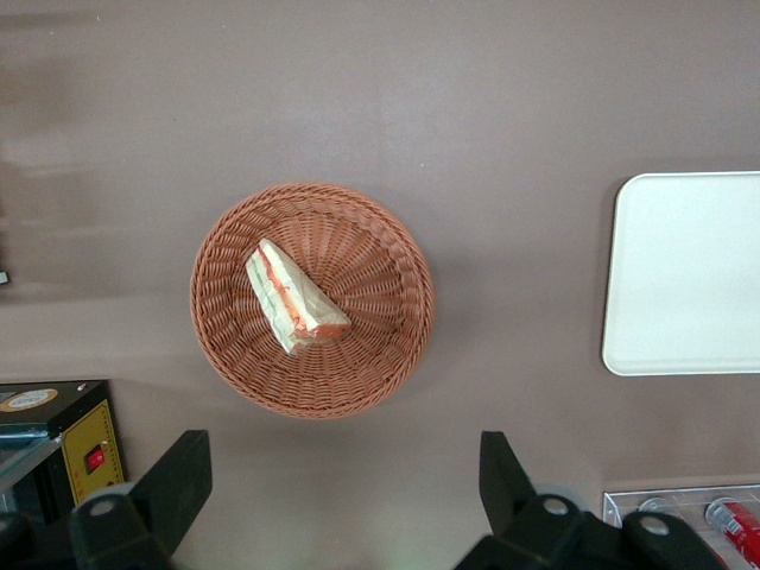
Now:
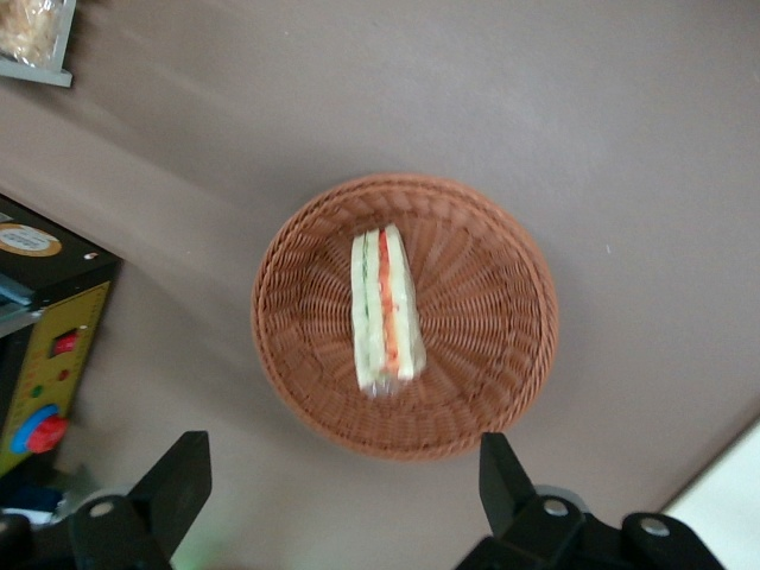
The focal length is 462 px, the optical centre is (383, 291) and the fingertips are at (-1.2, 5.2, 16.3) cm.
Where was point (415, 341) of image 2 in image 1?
[315, 304]
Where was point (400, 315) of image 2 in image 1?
[291, 290]
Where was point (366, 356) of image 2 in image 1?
[282, 331]
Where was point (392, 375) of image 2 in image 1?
[304, 332]
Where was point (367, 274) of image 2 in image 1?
[261, 280]
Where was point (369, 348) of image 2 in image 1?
[281, 324]
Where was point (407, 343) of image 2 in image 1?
[303, 305]
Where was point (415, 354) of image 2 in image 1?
[317, 311]
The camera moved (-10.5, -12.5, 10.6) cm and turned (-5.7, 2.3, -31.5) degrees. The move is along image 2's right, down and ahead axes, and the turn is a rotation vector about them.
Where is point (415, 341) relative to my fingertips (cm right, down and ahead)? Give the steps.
Match in image 1: (315, 304)
Lens distortion: small
Corrected for the turn = (315, 304) rotated by (5.7, -2.3, 31.5) degrees = (312, 217)
Shift in y = 217 - 341 = -124 px
Pixels from centre = 217 - 291 = -74 px
Depth = (focal length × move down - pixels from centre × move ahead) / shift = (462 × (-12.5) - (-74) × 10.6) / (-124) = (-5775 - (-784.4)) / (-124) = -4990.6 / (-124) = 40.2 cm
Right of the camera = (x - centre x) × depth / focal length = (415 - 383) × 40.2 / 462 = 2.8 cm
Down from the camera = (y - centre y) × depth / focal length = (341 - 291) × 40.2 / 462 = 4.4 cm
Offset = (right, down, depth) - fingertips = (2.8, 4.4, 40.2) - (-1.2, 5.2, 16.3) = (4.0, -0.8, 23.9) cm
Is that point where the fingertips would close? no
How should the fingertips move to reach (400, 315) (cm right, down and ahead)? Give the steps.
Match in image 1: (291, 290)
Lens distortion: small
Corrected for the turn = (291, 290) rotated by (5.7, -2.3, 31.5) degrees = (298, 192)
Shift in y = 192 - 315 = -123 px
Pixels from centre = 192 - 291 = -99 px
Depth = (focal length × move down - pixels from centre × move ahead) / shift = (462 × (-12.5) - (-99) × 10.6) / (-123) = (-5775 - (-1049.4)) / (-123) = -4725.6 / (-123) = 38.4 cm
Right of the camera = (x - centre x) × depth / focal length = (400 - 383) × 38.4 / 462 = 1.4 cm
Down from the camera = (y - centre y) × depth / focal length = (315 - 291) × 38.4 / 462 = 2.0 cm
Offset = (right, down, depth) - fingertips = (1.4, 2.0, 38.4) - (-1.2, 5.2, 16.3) = (2.6, -3.2, 22.1) cm
Is that point where the fingertips would close? no
